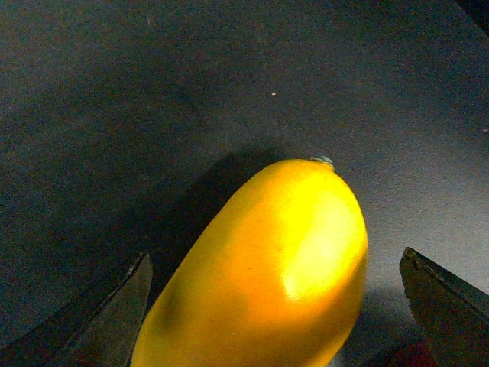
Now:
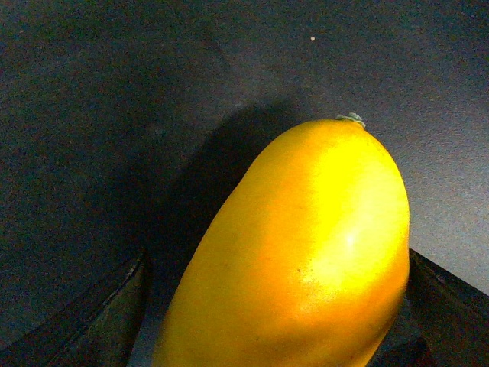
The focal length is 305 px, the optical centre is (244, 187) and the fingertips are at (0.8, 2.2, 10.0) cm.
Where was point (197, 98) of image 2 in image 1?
[178, 148]
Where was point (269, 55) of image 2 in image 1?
[235, 109]
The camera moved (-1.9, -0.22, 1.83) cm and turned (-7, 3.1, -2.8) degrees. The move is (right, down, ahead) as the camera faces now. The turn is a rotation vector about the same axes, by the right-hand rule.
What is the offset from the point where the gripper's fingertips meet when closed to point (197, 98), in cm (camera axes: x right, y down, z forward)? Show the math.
In image 1: (178, 148)
Lens distortion: small
Without the rotation = (178, 148) rotated by (7, -3.1, 2.8) degrees = (162, 105)
Disparity in x = 162 - 197 = -35 px
Pixels from centre = 162 - 244 = -82 px
Depth = (focal length * move right - pixels from centre * move ahead) / disparity = (305 * (-1.9) - (-82) * 1.83) / (-35) = (-579.5 - (-150.06)) / (-35) = -429.44 / (-35) = 12.3 cm
Right of the camera = (x - centre x) * depth / focal length = (197 - 244) * 12.3 / 305 = -1.9 cm
Down from the camera = (y - centre y) * depth / focal length = (98 - 187) * 12.3 / 305 = -3.6 cm
From the fingertips = (right, down, depth) - fingertips = (-1.9, -3.6, 12.3) - (0.8, 2.2, 10.0) = (-2.7, -5.8, 2.3) cm
Between the fingers? no
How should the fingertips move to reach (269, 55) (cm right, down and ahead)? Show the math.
In image 1: (235, 109)
Lens distortion: small
Without the rotation = (235, 109) rotated by (7, -3.1, 2.8) degrees = (223, 67)
Disparity in x = 223 - 269 = -46 px
Pixels from centre = 223 - 244 = -21 px
Depth = (focal length * move right - pixels from centre * move ahead) / disparity = (305 * (-1.9) - (-21) * 1.83) / (-46) = (-579.5 - (-38.43)) / (-46) = -541.07 / (-46) = 11.8 cm
Right of the camera = (x - centre x) * depth / focal length = (269 - 244) * 11.8 / 305 = 1.0 cm
Down from the camera = (y - centre y) * depth / focal length = (55 - 187) * 11.8 / 305 = -5.1 cm
From the fingertips = (right, down, depth) - fingertips = (1.0, -5.1, 11.8) - (0.8, 2.2, 10.0) = (0.2, -7.3, 1.8) cm
Between the fingers? no
